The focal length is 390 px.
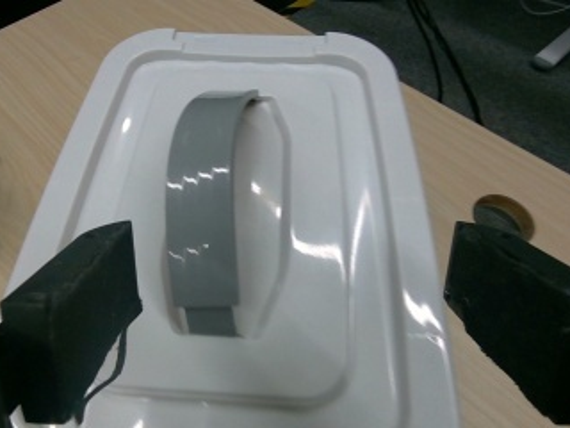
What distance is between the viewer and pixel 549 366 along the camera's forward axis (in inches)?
2.78

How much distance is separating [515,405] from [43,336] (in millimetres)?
293

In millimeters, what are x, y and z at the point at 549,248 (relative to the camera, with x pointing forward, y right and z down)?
(321, 209, 28)

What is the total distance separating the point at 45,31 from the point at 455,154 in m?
0.470

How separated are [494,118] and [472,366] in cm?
123.2

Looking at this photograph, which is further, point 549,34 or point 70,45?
point 549,34

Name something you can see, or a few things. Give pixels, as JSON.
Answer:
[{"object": "grey strap handle", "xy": [214, 214]}]

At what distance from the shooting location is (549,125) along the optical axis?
4.233 feet

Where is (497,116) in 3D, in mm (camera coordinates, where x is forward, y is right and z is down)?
(1298, 686, -315)

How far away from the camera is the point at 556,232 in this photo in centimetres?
32.9

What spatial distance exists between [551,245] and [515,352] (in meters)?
0.297

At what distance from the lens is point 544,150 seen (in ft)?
4.056

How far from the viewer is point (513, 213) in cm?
34.5

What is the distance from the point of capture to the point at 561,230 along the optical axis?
33.1cm

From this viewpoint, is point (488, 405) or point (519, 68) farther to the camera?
point (519, 68)

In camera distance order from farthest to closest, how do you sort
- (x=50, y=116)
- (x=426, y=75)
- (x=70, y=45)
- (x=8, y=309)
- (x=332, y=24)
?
(x=332, y=24) → (x=426, y=75) → (x=70, y=45) → (x=50, y=116) → (x=8, y=309)

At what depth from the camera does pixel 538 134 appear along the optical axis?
1.268m

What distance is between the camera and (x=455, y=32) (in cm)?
151.5
